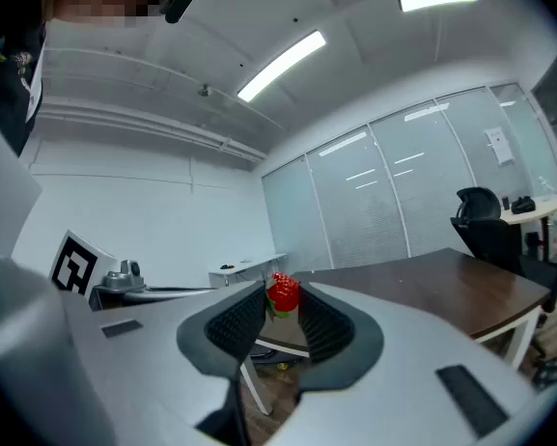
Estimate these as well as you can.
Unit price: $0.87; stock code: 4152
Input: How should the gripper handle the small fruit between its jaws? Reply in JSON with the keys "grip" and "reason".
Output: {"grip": "gentle", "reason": "soft fruit can bruise or be crushed if squeezed hard"}
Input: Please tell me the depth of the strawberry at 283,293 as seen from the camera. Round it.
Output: 11 cm
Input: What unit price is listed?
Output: $0.87
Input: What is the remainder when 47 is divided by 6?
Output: 5
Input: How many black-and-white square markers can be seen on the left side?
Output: One
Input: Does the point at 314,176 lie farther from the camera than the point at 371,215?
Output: Yes
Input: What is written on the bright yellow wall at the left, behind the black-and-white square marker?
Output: The wall is white, with no visible writing.
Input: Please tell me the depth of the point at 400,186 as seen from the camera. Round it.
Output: 142 cm
